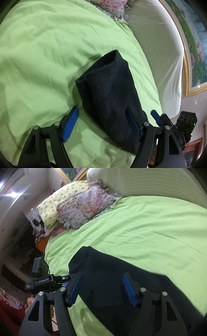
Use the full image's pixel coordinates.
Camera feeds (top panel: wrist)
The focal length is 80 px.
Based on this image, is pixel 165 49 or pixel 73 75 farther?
pixel 165 49

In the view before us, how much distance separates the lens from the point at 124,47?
1.032ft

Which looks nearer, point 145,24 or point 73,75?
point 73,75

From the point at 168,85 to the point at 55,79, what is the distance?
869 mm

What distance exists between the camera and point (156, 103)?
49.9cm

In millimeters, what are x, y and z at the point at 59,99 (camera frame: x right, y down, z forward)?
(-68, 20, 114)

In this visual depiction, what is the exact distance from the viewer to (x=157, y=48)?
0.419 m

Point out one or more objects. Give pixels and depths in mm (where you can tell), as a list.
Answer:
- light green bedsheet [45,58]
- white striped headboard cushion [159,45]: 401 mm

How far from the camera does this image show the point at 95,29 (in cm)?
19.8

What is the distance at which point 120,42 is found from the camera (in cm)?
30.0

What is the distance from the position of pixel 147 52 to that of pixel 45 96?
0.632 metres

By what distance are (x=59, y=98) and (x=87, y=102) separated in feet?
0.152

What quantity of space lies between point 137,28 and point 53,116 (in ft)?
2.199

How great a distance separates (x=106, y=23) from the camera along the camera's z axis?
262mm

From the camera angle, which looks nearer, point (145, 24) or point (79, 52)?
point (79, 52)

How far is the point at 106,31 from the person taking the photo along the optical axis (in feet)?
0.803

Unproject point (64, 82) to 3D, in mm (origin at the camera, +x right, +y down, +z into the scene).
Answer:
(-60, -7, 120)

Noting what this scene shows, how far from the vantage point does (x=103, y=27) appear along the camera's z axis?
23.5 centimetres
